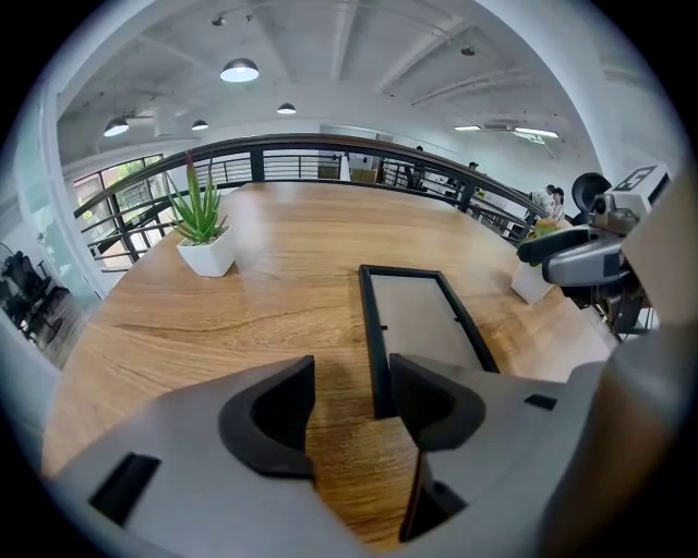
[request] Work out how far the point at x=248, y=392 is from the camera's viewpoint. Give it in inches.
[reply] roughly 1.9 in
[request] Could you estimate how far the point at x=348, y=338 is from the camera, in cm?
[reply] roughly 13.2 cm
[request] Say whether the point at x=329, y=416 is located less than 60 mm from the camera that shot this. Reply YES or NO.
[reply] NO
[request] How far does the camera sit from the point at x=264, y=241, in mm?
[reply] roughly 236 mm
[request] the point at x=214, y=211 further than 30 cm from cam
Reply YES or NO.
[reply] NO
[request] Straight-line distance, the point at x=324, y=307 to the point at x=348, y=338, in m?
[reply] roughly 0.039 m
